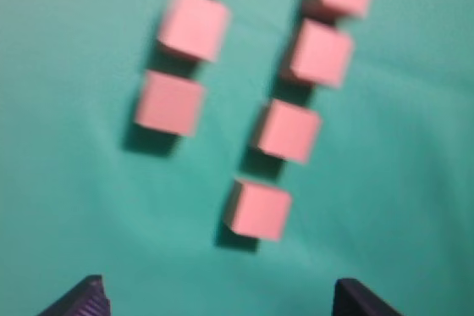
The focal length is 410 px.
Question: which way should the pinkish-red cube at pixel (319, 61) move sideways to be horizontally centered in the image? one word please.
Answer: left

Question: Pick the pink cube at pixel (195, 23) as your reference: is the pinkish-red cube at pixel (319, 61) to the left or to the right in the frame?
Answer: right

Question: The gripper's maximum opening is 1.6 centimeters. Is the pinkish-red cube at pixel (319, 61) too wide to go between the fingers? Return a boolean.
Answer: True

